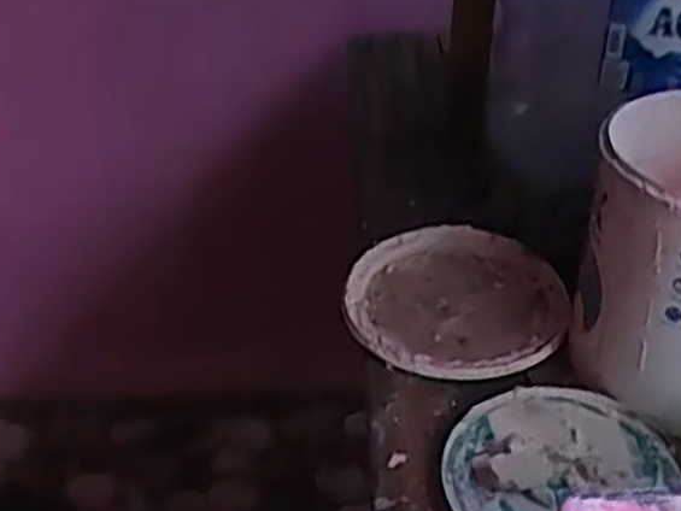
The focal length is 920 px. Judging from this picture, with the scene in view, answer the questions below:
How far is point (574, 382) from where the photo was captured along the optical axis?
648 mm

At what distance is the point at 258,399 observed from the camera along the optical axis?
4.607 ft

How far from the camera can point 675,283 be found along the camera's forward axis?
55.6cm

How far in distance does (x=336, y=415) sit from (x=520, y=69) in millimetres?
727

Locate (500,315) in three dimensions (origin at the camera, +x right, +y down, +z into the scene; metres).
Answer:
(0.123, 0.046, 0.703)

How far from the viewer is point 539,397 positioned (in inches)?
24.92

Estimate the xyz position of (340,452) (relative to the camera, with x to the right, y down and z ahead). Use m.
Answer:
(0.001, 0.322, 1.518)

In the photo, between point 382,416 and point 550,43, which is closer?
point 382,416

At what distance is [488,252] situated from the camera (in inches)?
29.98

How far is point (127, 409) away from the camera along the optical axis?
1.386 metres

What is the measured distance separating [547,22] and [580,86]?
0.089 meters

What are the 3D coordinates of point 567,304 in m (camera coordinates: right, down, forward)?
(0.176, 0.038, 0.707)

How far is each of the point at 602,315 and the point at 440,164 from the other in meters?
0.448

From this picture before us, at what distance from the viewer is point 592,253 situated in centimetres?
62.3

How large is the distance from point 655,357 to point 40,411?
107.6 cm

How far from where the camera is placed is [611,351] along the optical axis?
62.4 centimetres

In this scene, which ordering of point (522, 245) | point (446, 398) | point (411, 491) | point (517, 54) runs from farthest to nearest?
point (517, 54) → point (522, 245) → point (446, 398) → point (411, 491)

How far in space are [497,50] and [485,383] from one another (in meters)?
0.368

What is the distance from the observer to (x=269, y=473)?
151.1cm

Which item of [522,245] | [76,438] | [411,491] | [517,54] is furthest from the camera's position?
[76,438]

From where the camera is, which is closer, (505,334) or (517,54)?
(505,334)

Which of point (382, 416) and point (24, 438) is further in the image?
point (24, 438)

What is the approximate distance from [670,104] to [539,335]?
19.2 centimetres
